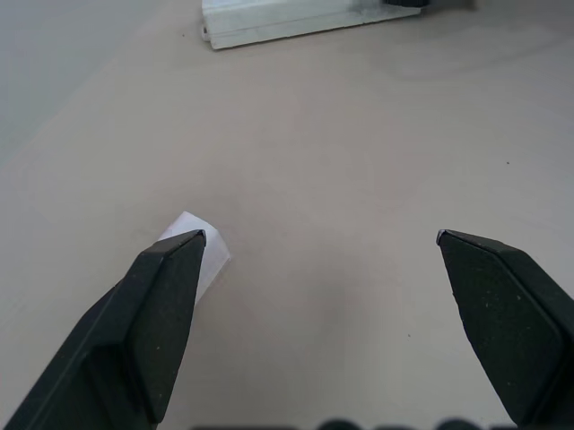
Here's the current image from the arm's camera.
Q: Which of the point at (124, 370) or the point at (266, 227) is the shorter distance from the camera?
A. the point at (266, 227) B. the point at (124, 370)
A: B.
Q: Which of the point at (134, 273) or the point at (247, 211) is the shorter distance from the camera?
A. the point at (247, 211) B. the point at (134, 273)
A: B.
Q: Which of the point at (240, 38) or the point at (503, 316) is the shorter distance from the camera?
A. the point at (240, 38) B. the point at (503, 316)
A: B.
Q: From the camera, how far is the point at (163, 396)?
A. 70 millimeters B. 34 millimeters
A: A.
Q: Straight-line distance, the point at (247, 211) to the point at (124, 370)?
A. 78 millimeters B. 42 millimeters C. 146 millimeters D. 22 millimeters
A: C.
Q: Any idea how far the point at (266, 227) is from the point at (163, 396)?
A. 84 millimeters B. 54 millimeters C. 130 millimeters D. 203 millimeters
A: C.
